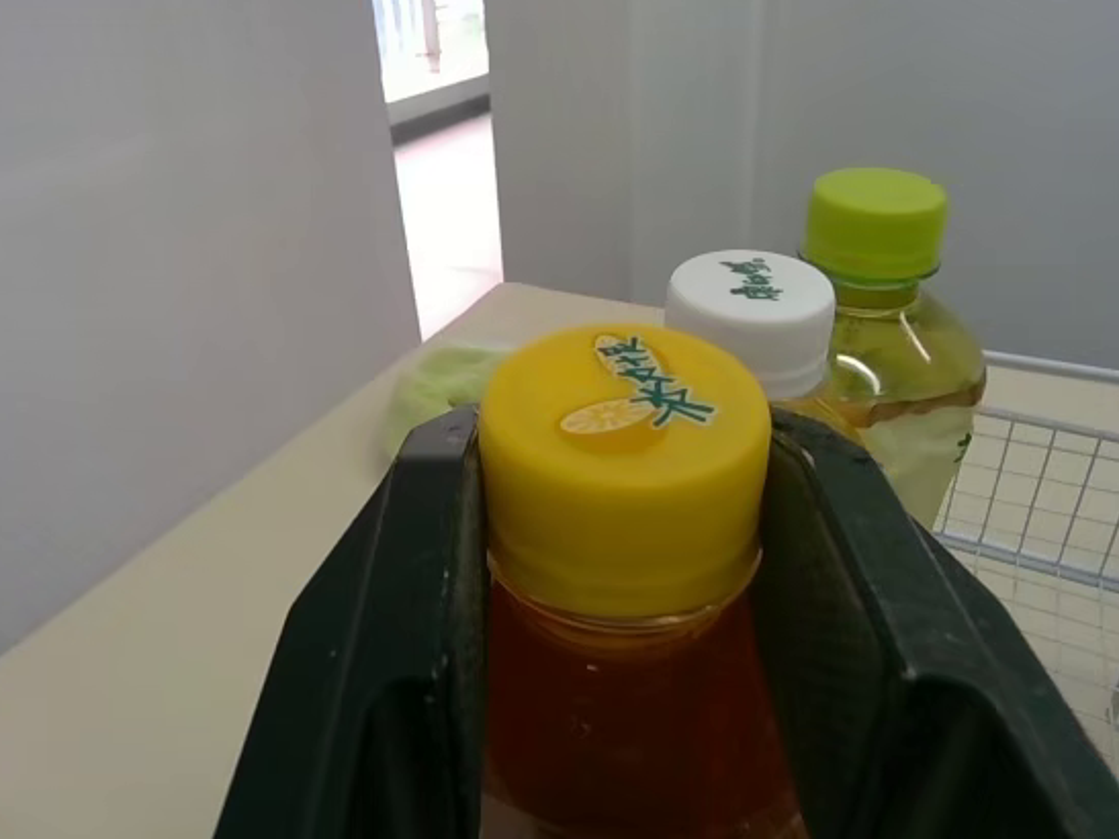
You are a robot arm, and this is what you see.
Input: I need to know which of the yellow cap at pixel column 622, row 430 and the yellow-capped bottle at pixel column 909, row 367 is farther from the camera.
Output: Between the yellow cap at pixel column 622, row 430 and the yellow-capped bottle at pixel column 909, row 367, the more distant from the lens is the yellow-capped bottle.
Input: For my lab report, what is the width of the yellow cap at pixel column 622, row 430?
Output: The real-world width of the yellow cap at pixel column 622, row 430 is close to 27 mm.
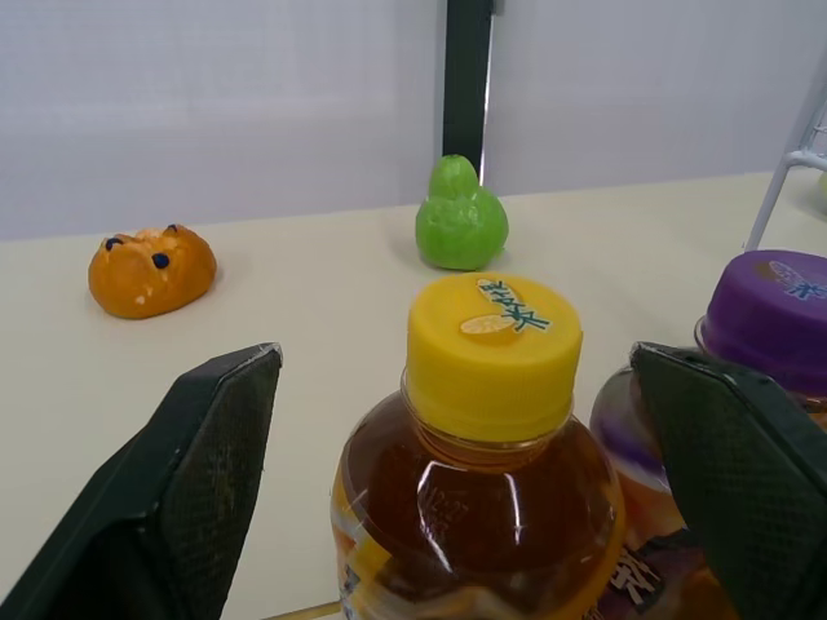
Input: I need to know which of the orange bun-shaped toy at pixel column 147, row 274 and the yellow cap is farther from the camera.
Output: Between the orange bun-shaped toy at pixel column 147, row 274 and the yellow cap, the more distant from the lens is the orange bun-shaped toy.
